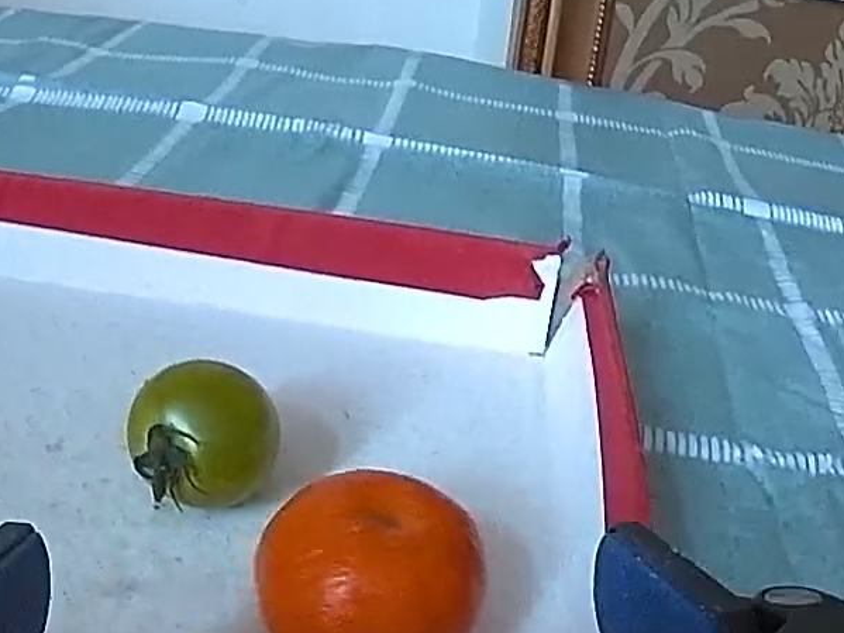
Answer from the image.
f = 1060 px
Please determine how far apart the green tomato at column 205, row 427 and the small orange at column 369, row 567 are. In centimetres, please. 5.8 centimetres
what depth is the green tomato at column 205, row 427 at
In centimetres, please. 22.5 centimetres
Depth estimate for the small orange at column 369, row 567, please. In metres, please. 0.182 metres
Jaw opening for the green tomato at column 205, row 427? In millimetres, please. 33 millimetres
